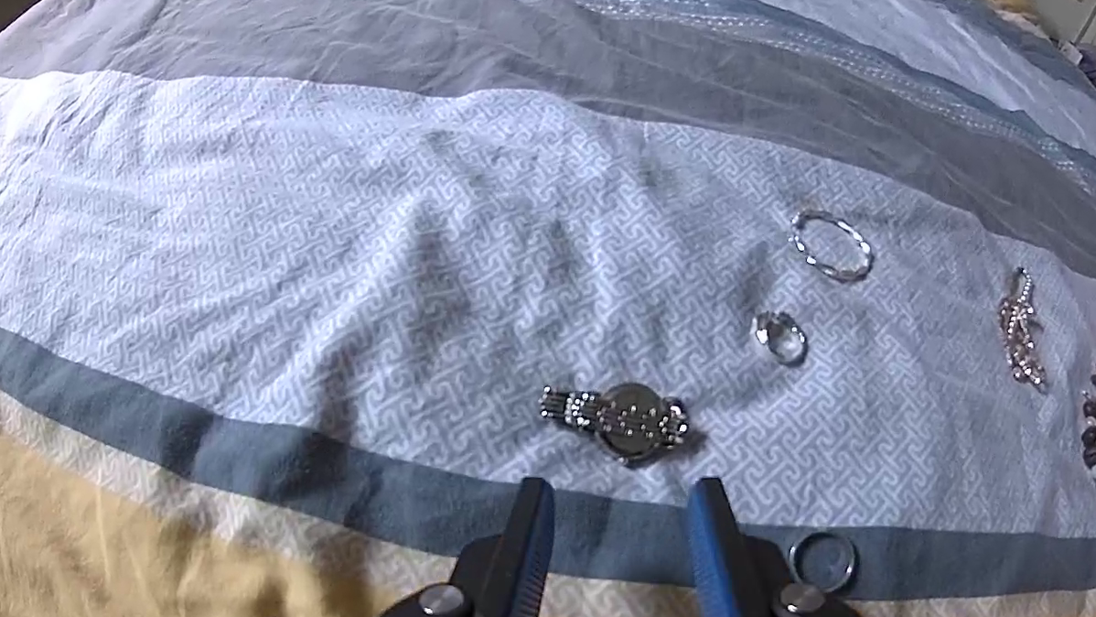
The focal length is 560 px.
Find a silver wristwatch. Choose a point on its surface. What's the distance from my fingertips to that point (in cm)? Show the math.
Where the fingertips would meet: at (621, 492), depth ~ 13.1 cm
Silver wristwatch: at (619, 420), depth ~ 16.6 cm
Forward = object depth - fingertip depth = 16.6 - 13.1 = 3.5 cm
Right of the fingertips ~ 0.0 cm
Down from the fingertips ~ -1.3 cm
Total distance = sqrt(forward**2 + right**2 + down**2) = sqrt(3.5**2 + 0.0**2 + (-1.3)**2) = 3.7 cm
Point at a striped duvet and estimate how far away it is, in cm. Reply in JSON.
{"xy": [282, 207], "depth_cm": 18.4}
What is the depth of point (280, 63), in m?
0.24
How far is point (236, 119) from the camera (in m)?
0.21
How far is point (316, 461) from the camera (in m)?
0.14
